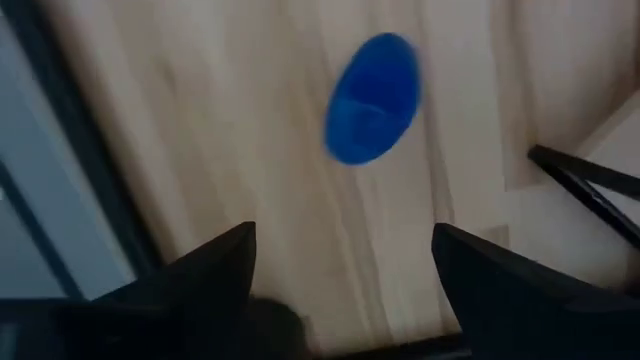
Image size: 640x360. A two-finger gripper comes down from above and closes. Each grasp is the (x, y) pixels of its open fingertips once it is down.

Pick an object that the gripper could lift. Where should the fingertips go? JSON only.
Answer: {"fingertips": [[316, 75], [419, 124]]}

